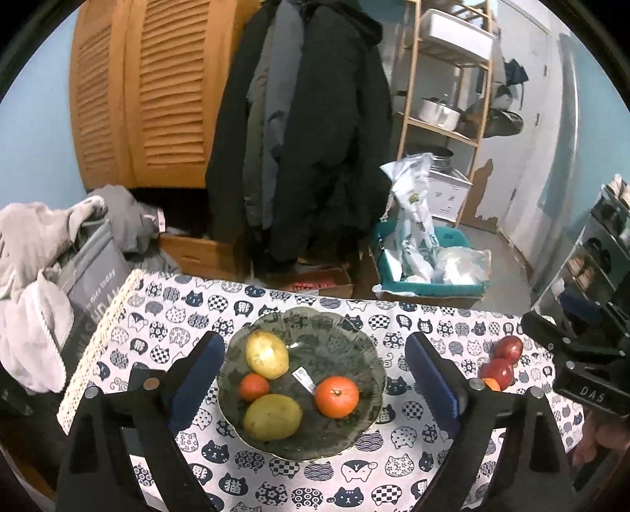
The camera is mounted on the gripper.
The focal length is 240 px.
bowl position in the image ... 354,347
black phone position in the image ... Not in frame
